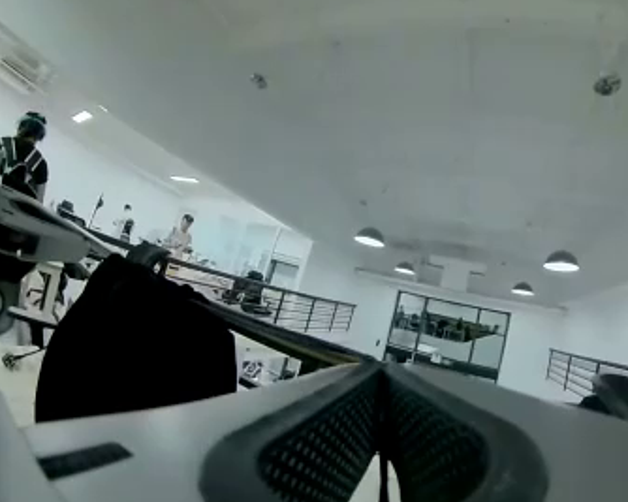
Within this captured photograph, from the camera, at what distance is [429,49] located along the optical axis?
2.058 m

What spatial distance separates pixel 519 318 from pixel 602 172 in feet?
14.642

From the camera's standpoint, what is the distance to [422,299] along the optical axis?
6818 millimetres

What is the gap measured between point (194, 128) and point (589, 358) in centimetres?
683.1

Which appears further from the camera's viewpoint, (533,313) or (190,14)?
(533,313)

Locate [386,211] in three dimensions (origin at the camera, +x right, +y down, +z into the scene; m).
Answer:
(1.348, -0.740, 5.196)

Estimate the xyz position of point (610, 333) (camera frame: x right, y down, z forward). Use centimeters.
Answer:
(461.8, 152.2, 295.2)

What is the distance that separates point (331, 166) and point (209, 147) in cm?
193.8

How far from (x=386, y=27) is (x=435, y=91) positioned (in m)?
0.840

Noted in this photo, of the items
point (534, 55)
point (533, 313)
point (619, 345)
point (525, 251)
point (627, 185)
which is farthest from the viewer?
point (533, 313)

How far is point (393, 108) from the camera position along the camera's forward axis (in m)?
2.902

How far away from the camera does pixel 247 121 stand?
3390 mm

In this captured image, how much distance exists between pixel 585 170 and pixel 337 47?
3183 millimetres

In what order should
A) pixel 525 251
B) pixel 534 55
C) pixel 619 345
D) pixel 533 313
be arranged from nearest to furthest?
pixel 534 55
pixel 619 345
pixel 525 251
pixel 533 313

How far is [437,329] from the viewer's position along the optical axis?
21.476 feet

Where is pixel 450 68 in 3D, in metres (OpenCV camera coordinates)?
(1.211, -1.734, 2.133)

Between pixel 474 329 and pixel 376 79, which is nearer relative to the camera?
pixel 376 79

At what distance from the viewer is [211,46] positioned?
8.785 feet

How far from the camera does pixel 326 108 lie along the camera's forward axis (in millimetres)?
3295

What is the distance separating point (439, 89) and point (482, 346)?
598.6 cm

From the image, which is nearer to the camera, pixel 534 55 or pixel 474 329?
pixel 534 55

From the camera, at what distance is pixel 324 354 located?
35.26 inches

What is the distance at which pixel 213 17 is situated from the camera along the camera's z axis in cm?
250.6
